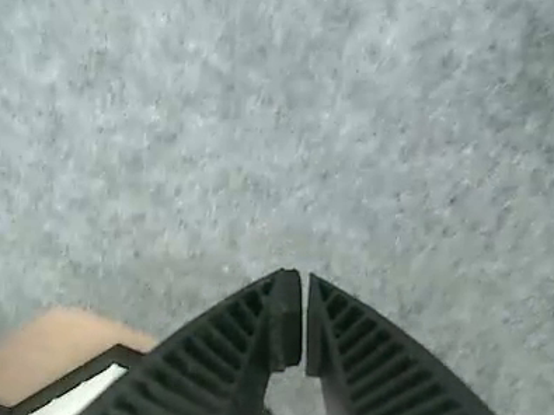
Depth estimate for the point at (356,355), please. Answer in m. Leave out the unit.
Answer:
0.109
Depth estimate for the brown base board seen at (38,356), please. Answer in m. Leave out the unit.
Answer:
0.269
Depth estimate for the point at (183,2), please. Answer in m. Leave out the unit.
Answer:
0.207
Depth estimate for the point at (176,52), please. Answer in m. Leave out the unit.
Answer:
0.213
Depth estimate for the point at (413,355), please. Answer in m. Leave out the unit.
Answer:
0.105
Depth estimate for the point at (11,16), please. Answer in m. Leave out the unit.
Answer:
0.214
